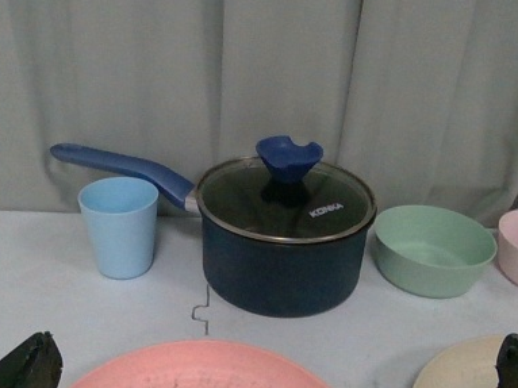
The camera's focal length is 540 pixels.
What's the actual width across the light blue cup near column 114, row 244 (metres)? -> Approximately 0.065 m.
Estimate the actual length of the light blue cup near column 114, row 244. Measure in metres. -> Approximately 0.103 m.
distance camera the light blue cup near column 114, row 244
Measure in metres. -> Approximately 0.521 m.
